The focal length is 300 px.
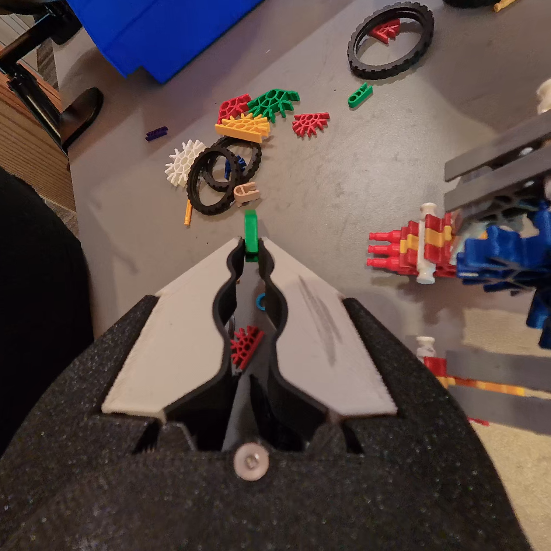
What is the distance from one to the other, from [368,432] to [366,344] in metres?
0.024

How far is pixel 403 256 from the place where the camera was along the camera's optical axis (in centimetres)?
13.0

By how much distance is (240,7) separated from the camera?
241 mm

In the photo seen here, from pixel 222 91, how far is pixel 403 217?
7.07 inches

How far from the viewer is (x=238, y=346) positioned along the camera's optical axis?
0.517 feet

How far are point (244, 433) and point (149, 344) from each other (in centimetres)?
9.3

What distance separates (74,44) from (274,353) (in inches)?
22.04

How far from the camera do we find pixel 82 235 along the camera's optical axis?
253 mm

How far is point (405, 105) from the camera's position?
6.47 inches

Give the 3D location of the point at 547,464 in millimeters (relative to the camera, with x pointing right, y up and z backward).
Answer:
(88, -61, -105)

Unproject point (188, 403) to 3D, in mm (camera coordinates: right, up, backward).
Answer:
(-19, -28, -64)

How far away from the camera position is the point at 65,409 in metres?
0.060

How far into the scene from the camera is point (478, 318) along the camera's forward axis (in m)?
0.124

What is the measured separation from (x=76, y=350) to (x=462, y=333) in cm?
22.6

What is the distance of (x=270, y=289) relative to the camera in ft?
0.349

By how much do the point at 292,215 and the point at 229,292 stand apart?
0.285 feet

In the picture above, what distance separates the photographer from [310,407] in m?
0.068

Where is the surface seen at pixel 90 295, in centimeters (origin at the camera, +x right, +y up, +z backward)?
(-14.8, -1.6, -22.5)
